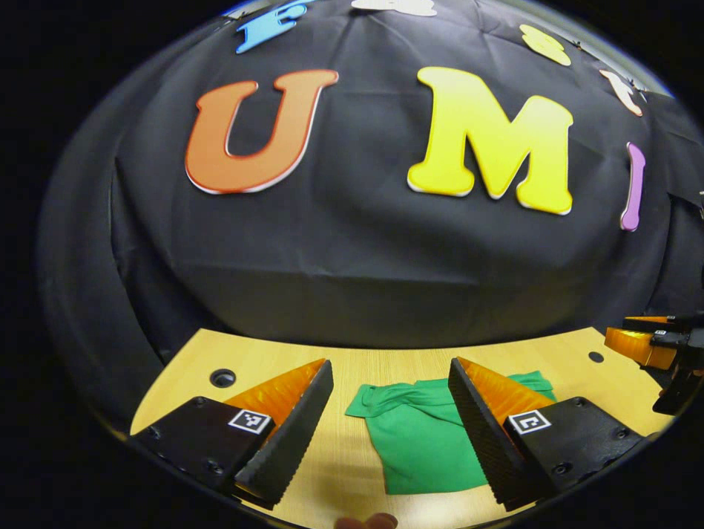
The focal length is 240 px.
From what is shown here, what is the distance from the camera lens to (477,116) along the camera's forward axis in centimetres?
28.1

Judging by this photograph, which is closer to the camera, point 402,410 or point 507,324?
point 402,410

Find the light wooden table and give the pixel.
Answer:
[337,473]

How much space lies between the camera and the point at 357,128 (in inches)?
12.50

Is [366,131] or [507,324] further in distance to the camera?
[507,324]

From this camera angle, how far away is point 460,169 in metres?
0.32

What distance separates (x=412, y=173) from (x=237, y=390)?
48.6 centimetres

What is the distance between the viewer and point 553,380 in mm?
271

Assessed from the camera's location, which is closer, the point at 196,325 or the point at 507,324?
the point at 507,324

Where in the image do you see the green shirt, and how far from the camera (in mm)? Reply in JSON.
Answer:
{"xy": [419, 444], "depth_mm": 209}

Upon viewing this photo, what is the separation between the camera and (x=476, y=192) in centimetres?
32.9

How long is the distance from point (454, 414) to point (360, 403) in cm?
14.1

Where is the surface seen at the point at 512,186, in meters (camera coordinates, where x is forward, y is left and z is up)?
(0.314, -0.264, 0.156)

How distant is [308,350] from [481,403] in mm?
405

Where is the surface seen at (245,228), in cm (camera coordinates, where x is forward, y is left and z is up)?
(37.8, 18.7, 7.0)

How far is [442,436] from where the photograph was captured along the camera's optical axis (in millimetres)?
217

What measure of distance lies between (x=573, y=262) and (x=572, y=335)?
24.6 centimetres

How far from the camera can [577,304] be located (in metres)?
0.37

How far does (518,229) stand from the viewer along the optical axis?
1.097 feet
